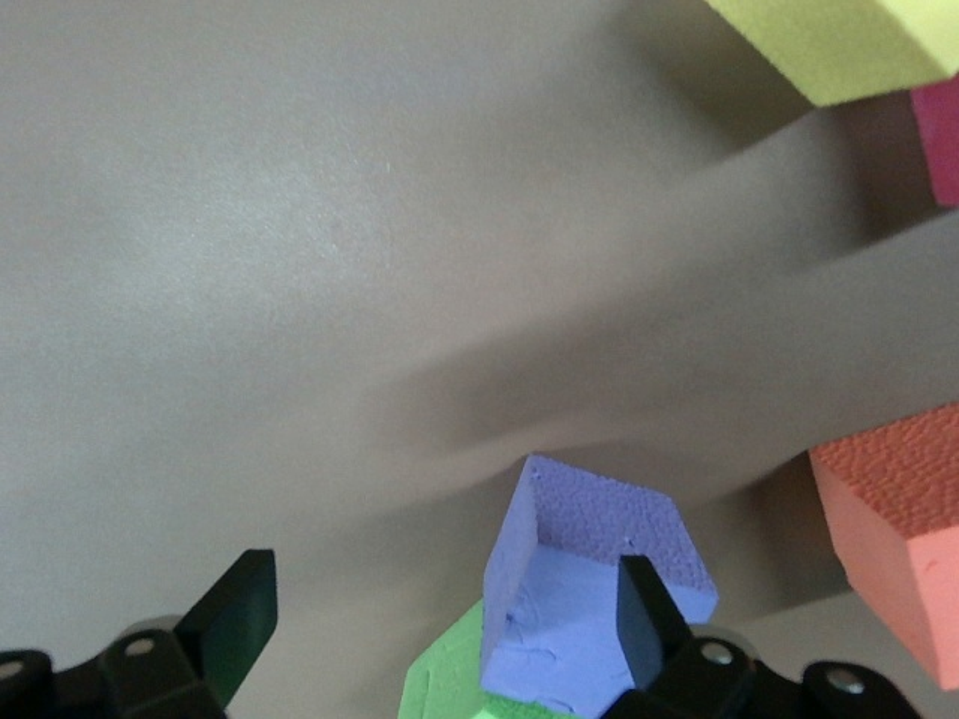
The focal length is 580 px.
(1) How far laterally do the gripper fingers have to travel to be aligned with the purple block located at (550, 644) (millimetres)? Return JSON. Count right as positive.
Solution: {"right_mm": 31}
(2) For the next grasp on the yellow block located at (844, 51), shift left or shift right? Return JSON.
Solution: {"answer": "right"}
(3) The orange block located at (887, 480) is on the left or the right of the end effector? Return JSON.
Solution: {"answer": "right"}
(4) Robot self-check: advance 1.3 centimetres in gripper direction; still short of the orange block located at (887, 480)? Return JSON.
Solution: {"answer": true}
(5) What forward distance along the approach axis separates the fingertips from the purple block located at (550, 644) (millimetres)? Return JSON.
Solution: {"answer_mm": 16}
